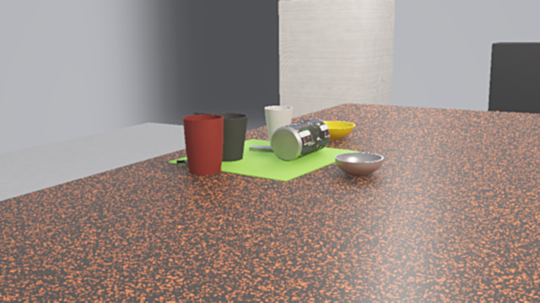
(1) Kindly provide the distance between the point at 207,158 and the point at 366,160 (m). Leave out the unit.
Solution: 0.28
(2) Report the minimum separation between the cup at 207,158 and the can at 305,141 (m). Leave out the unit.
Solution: 0.11
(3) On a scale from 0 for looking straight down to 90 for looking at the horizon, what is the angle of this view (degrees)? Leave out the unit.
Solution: 78
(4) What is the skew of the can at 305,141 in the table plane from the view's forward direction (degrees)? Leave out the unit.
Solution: 32
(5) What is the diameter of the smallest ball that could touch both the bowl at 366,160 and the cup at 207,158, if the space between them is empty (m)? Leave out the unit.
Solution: 0.19
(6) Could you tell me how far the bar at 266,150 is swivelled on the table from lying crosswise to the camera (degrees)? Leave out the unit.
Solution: 22
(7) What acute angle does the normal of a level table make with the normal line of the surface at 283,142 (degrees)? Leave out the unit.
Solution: 90
